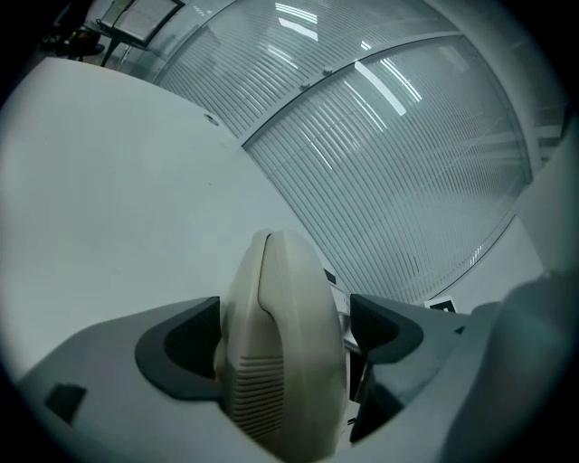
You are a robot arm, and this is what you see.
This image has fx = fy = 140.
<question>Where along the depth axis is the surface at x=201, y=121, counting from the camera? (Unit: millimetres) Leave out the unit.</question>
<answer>323</answer>
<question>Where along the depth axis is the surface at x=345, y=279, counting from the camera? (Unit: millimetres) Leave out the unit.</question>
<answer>558</answer>
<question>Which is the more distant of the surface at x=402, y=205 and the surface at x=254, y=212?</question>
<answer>surface at x=402, y=205</answer>
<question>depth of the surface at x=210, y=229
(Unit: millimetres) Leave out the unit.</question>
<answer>166</answer>
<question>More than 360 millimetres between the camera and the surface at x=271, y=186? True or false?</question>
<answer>True.</answer>
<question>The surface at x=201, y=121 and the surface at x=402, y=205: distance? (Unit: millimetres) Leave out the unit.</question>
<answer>759</answer>
